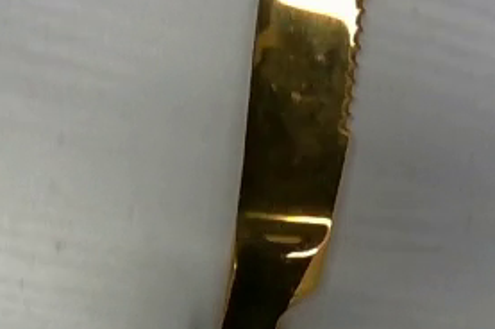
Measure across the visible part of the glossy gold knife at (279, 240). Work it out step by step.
Real span ~ 1.8 cm
Edges: (235, 235), (326, 247)
Span in the image = sqrt((326 - 235)**2 + (247 - 235)**2) = 92 px
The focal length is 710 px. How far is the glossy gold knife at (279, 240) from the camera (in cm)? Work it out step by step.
Depth = focal length * real span / span in the image = 710 * 1.8 / 92 = 13.9 cm
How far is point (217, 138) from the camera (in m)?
0.130
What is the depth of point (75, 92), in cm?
12.5
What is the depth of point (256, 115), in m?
0.128
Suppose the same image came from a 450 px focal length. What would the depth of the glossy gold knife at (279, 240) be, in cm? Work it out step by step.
Depth = focal length * real span / span in the image = 450 * 1.8 / 92 = 8.8 cm
